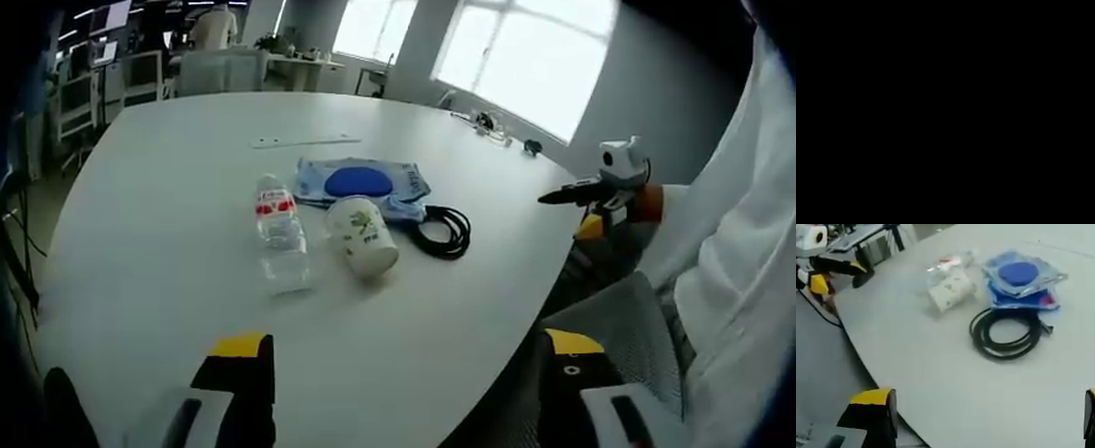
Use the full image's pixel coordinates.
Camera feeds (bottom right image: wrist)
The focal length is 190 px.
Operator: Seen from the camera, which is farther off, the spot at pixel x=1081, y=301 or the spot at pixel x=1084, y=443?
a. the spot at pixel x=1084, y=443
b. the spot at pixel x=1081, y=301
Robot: b.
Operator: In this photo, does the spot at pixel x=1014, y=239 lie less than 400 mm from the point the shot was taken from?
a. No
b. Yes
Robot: a.
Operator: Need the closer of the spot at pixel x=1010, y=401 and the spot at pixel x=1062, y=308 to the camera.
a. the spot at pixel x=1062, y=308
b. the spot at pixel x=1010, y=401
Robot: b.
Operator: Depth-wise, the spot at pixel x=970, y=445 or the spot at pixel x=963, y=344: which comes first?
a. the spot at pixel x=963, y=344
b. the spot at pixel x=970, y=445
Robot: b.
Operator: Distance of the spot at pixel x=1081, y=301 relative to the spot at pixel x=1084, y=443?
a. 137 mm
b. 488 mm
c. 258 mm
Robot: c.
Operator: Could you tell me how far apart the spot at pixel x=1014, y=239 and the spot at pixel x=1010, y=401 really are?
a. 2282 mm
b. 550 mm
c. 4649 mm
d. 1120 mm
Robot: b.
